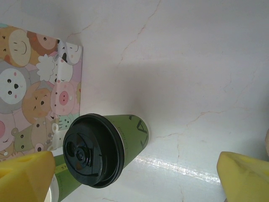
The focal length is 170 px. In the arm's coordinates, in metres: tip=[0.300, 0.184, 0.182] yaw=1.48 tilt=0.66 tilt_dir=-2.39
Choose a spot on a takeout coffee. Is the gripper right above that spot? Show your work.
Takeout coffee: pixel (126, 134)
Spot straight below the gripper: (193, 119)
Offset right in the picture ~ -0.065 m
Offset up in the picture ~ -0.014 m
Picture right, in the arm's axes = (cos(yaw), sin(yaw)) = (cos(1.48), sin(1.48)) = (0.091, 0.996)
Picture up, in the arm's axes = (-sin(yaw), cos(yaw)) = (-0.996, 0.091)
Move = offset right * picture right + offset up * picture up = -0.065 * (0.091, 0.996) + (-0.014) * (-0.996, 0.091) = (0.008, -0.066) m
New position = tip + move = (0.300, 0.184) + (0.008, -0.066) = (0.308, 0.118) m
Length of the move = sqrt(0.008**2 + (-0.066)**2) = 0.066 m
Lined up (within 0.02 m)? 0.066 >= 0.02, so no
